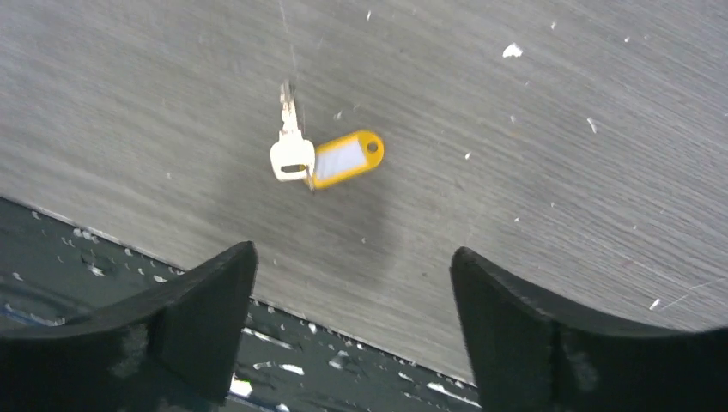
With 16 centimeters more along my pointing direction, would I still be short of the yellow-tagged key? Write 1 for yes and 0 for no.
0

